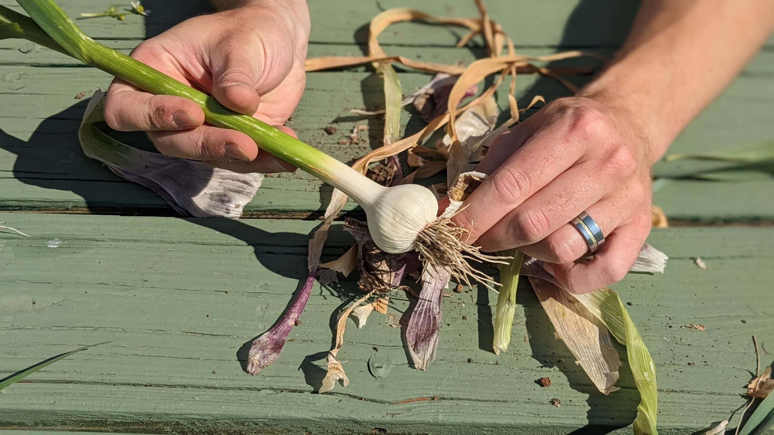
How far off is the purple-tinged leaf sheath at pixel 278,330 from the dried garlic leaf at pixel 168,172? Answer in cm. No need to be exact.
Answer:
Approx. 12 cm.
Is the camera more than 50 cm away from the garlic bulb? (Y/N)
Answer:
N.
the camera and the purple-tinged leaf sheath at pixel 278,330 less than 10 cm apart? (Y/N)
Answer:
N.
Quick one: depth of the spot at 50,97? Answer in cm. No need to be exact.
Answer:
Approx. 34 cm.
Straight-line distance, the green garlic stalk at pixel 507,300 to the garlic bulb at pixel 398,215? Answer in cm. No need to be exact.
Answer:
Approx. 8 cm.
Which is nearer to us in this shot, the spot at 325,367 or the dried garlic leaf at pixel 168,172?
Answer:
The spot at 325,367.
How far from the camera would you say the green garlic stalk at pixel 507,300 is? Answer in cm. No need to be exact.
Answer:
Approx. 28 cm.
